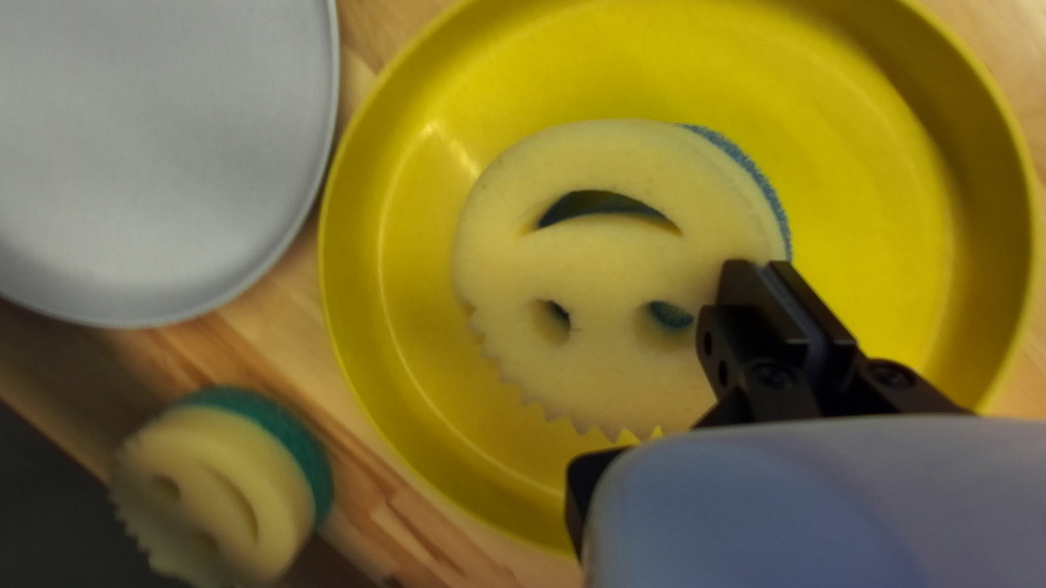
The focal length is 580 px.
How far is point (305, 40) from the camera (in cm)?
21.7
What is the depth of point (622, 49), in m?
0.199
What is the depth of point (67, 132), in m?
0.251
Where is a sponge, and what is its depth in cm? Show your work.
Location: (615, 204)
Endpoints: (535, 401), (684, 125)
Size in the image = √((684 − 535)² + (401 − 125)²) = 314 px
Actual size ≈ 9.3 cm
Distance from the camera = focal length × actual size ÷ size in the image = 580 × 9.3 ÷ 314 = 17.2 cm
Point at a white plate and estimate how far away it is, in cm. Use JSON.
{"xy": [169, 95], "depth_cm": 23.6}
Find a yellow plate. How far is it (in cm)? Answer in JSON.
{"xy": [837, 82], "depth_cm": 19.1}
